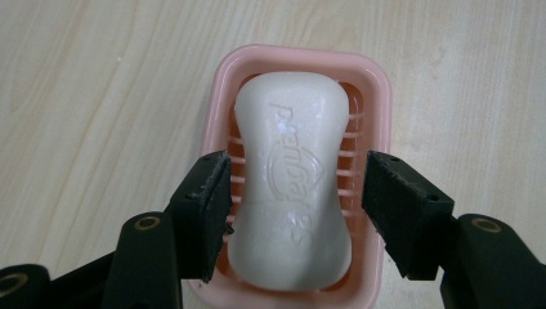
Give the depth of the spot at <169, 46> relative to the camera. I need it in centimeters. Number only. 17.3
Give the depth of the spot at <247, 159> relative to the camera. I need it in centimeters. Number only. 11.6
Give the depth of the pink soap dish at <219, 90> relative to the camera. I need it in centimeters. Number only. 13.5
